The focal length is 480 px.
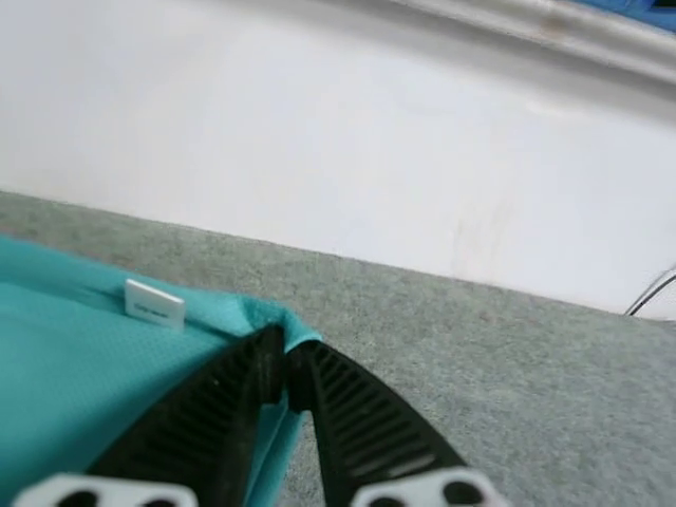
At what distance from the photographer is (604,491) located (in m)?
0.320

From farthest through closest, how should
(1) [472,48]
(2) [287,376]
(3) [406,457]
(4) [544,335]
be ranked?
(4) [544,335], (1) [472,48], (2) [287,376], (3) [406,457]

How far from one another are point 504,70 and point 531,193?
117 millimetres

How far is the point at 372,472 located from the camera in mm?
81

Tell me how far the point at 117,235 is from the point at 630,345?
48.1 centimetres

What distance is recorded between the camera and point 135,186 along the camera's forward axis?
0.419 m

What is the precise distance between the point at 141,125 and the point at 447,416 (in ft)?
1.067

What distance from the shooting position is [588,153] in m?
0.403

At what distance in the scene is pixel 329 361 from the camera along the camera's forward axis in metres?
0.116

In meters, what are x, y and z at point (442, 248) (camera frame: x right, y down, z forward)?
(0.108, 0.000, 0.462)

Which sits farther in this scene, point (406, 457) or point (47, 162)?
point (47, 162)

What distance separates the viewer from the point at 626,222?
44.0cm

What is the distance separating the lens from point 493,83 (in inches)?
14.62

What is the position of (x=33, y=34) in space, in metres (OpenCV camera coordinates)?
(-0.221, -0.160, 0.357)

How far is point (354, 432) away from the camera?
3.60 inches

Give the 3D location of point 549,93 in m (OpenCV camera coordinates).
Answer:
(0.171, -0.121, 0.375)

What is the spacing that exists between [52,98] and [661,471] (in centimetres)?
53.7

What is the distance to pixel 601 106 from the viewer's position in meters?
0.379

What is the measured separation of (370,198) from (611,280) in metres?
0.258

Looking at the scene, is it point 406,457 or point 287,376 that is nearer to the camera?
point 406,457

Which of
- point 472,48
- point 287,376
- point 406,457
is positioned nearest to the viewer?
point 406,457

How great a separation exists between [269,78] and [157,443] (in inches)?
13.14

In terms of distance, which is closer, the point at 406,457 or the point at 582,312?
the point at 406,457
